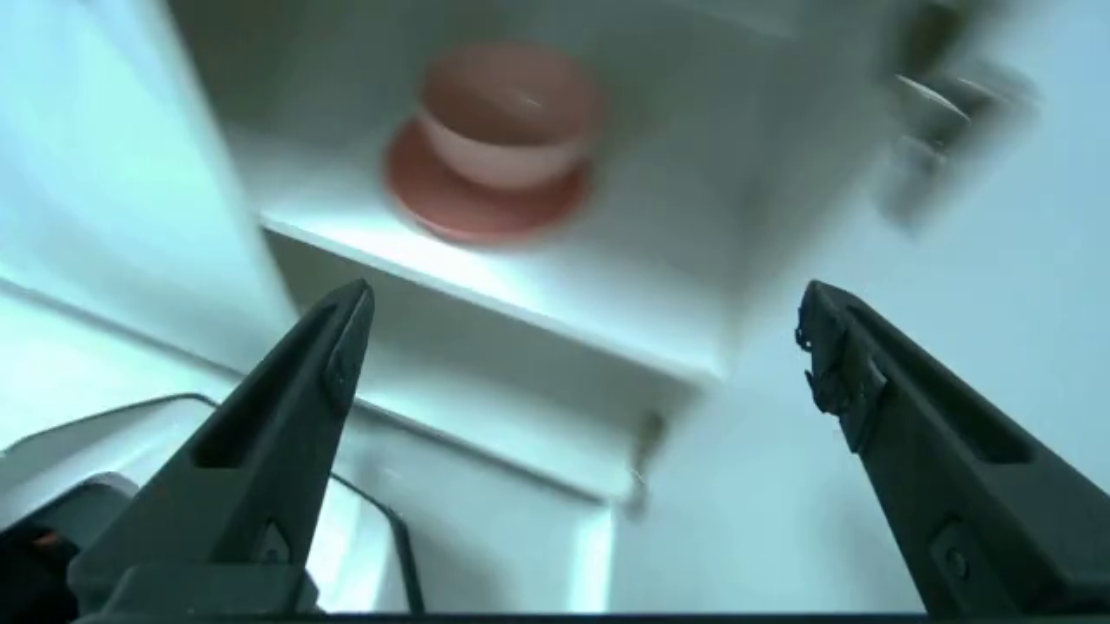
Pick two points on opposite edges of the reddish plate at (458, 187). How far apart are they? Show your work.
Actual size ≈ 15.2 cm
Endpoints: (387, 171), (569, 213)
Size in pixels = √((569 - 387)² + (213 - 171)²) = 187 px
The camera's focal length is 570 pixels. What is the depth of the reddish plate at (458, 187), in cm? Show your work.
Distance = focal length × actual size / size in pixels = 570 × 15.2 / 187 = 46.3 cm
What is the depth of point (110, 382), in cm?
76.5
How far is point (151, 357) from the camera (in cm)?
78.7
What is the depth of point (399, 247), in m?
0.44
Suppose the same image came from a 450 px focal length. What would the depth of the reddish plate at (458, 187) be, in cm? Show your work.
Distance = focal length × actual size / size in pixels = 450 × 15.2 / 187 = 36.6 cm
